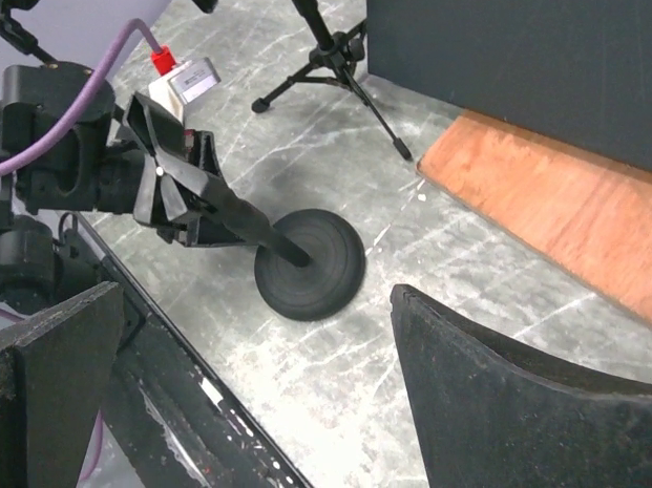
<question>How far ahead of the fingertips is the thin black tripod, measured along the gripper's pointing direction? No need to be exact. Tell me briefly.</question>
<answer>Around 33 centimeters to go.</answer>
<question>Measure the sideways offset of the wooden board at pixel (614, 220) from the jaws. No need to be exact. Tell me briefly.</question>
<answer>For the wooden board at pixel (614, 220): 26 centimeters right.</answer>
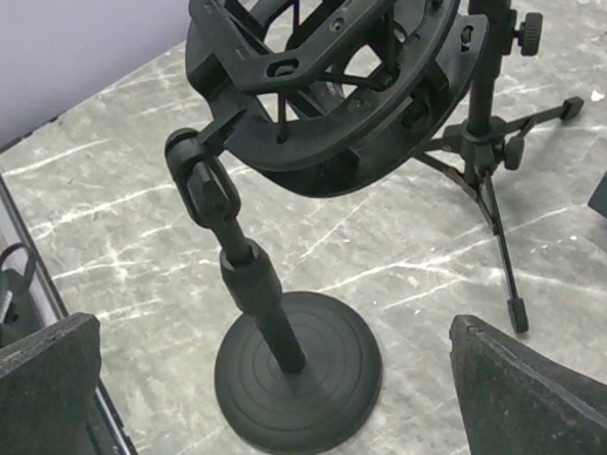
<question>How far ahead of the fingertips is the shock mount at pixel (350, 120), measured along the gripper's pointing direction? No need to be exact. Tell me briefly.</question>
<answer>Around 5 centimeters to go.</answer>
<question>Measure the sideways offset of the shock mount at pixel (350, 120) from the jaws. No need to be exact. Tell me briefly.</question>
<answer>For the shock mount at pixel (350, 120): 2 centimeters right.</answer>
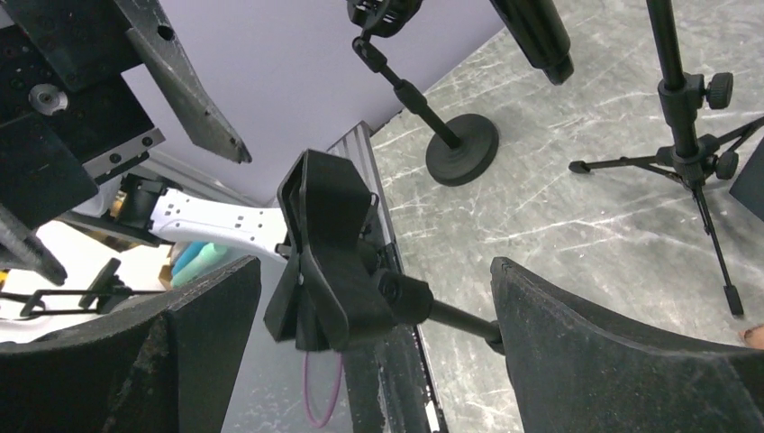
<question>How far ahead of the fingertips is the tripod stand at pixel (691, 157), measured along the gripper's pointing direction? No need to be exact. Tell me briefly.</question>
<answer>Around 15 centimeters to go.</answer>
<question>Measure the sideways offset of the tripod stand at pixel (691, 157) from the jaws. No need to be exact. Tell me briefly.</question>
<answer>For the tripod stand at pixel (691, 157): 24 centimeters right.</answer>
